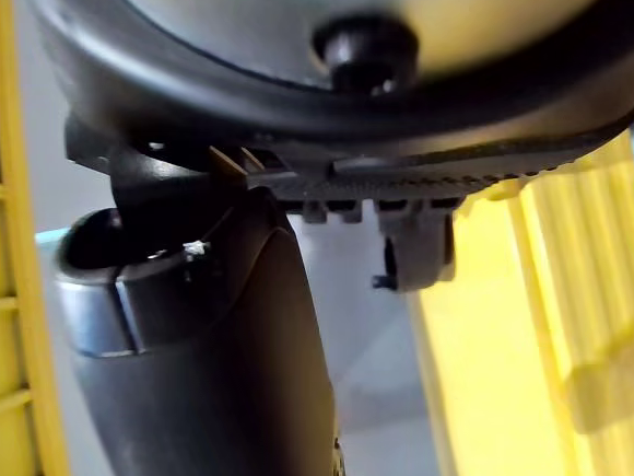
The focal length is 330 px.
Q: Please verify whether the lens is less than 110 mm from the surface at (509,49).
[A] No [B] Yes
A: B
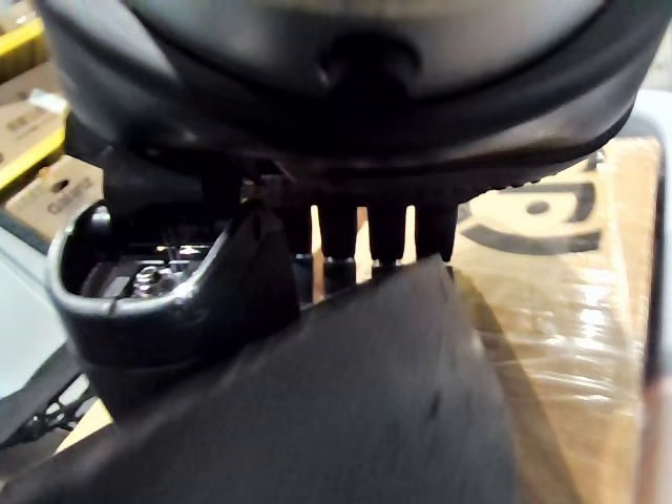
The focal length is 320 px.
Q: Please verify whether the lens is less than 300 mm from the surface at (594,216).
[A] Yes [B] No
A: A
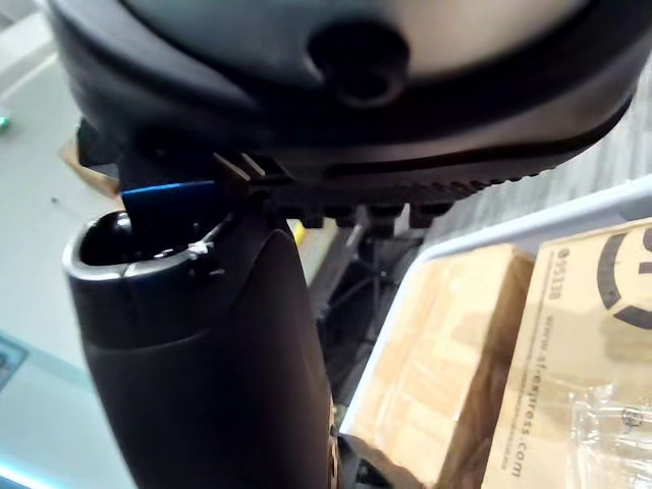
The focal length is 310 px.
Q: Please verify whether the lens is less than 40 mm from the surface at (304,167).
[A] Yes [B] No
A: B
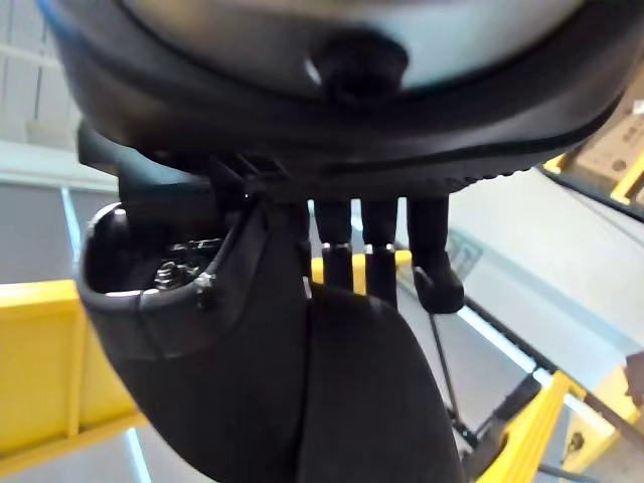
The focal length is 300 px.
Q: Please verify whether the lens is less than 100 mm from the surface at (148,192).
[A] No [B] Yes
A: B
